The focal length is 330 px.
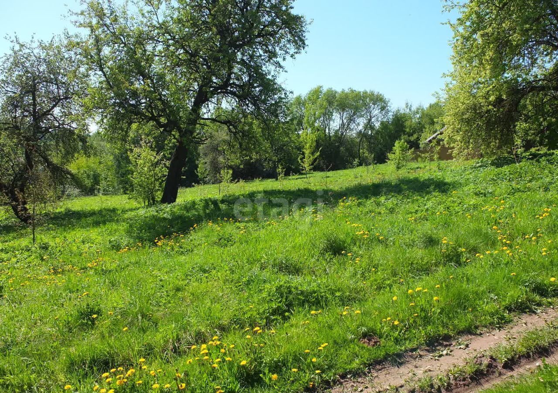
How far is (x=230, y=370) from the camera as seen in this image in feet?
11.3

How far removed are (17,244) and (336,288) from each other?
1045 centimetres

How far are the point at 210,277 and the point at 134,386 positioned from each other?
2485 millimetres

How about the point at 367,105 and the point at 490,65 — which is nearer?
the point at 490,65

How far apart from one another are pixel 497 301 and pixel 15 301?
7.48m

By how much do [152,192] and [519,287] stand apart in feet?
47.9

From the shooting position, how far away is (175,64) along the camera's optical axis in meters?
15.5

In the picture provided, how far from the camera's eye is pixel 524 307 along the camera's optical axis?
14.1 feet

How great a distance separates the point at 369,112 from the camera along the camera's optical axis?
6781 centimetres

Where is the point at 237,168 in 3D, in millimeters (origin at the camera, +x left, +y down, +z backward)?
(4620, -3121, -36406)

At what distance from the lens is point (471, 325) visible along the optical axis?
13.1 ft

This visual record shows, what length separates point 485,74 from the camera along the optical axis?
1362 cm

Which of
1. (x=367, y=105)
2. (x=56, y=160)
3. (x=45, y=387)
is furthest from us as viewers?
(x=367, y=105)

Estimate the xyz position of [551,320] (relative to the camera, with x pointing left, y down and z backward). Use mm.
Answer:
(-3254, 1475, -3914)

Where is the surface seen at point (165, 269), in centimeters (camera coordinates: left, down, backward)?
(219, 141, -632)

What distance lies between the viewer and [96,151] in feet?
67.2

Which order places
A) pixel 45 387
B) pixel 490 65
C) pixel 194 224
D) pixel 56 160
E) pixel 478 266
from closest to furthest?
pixel 45 387, pixel 478 266, pixel 194 224, pixel 490 65, pixel 56 160

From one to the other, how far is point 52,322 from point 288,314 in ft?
11.0

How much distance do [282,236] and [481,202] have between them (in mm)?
5193

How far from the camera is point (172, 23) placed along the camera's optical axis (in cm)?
1457

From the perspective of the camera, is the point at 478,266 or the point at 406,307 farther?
the point at 478,266

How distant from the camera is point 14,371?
11.9 feet
